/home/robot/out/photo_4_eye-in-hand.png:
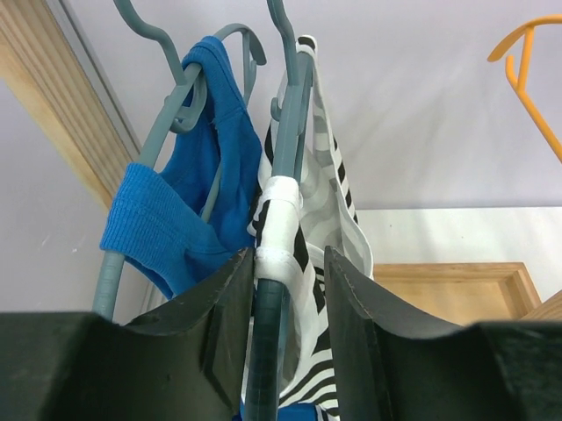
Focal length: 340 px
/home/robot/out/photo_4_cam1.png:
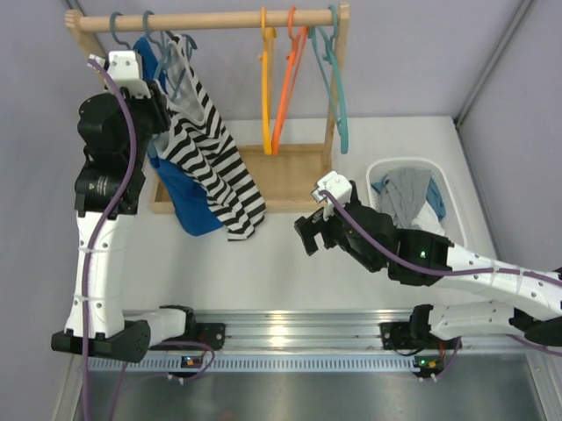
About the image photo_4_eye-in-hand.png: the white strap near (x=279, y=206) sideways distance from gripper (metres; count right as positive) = -0.004
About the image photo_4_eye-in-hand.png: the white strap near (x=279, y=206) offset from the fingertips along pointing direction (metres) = 0.017
